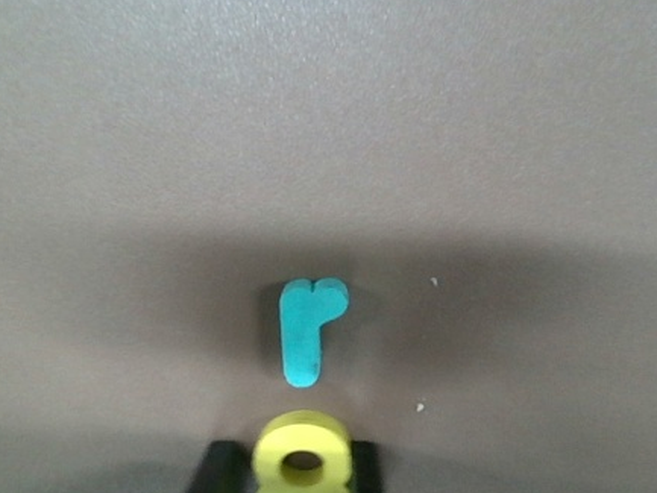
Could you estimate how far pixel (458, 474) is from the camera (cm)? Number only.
15.5

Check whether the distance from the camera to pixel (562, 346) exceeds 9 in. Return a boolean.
false

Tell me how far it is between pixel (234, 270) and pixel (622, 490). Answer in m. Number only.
0.119

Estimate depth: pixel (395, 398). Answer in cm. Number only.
15.1

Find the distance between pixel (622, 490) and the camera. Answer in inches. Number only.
6.1

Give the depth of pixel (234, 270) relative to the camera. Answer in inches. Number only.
5.7

